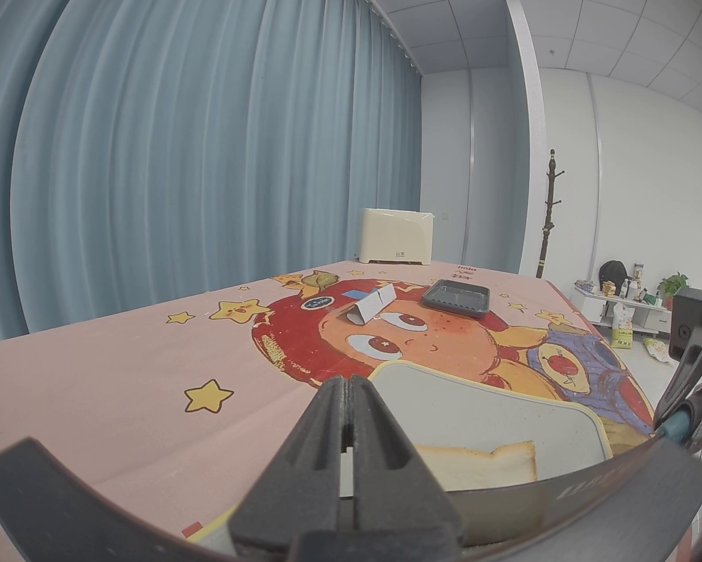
**Checking: how far is the point at x=414, y=169 from my camera right now (metres)? Just the number.**
2.421

**0.4 meters: is the point at x=299, y=68 farther than that from the camera? Reply YES or NO.**
YES.

**Please tell me the depth of the point at x=458, y=230 as seen from the camera. (Unit: metres) Just the number.**
2.533

**The point at x=395, y=185 — depth (metres)? Just the number.**
2.077

**Which is nearest the camera out of the point at x=287, y=138 and the point at x=169, y=359?**
point at x=169, y=359

**Say the depth of the point at x=163, y=363. (Unit: metres) Just the number.**
0.167

